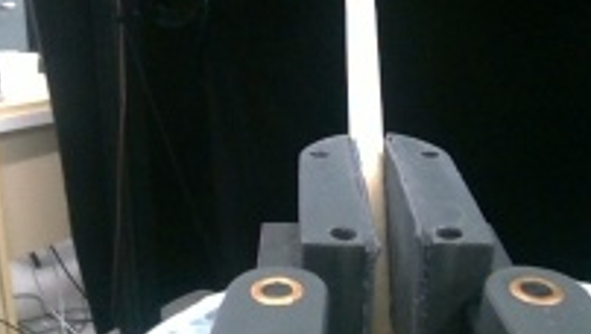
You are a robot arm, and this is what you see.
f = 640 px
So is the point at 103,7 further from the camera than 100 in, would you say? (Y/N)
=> N
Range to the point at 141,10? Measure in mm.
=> Roughly 1526 mm from the viewpoint.
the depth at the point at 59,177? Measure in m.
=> Somewhere near 1.785 m.
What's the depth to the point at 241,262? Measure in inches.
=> About 66.3 in.
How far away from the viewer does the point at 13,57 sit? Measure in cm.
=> 206.6 cm or so.
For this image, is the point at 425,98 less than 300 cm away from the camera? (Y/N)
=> Y
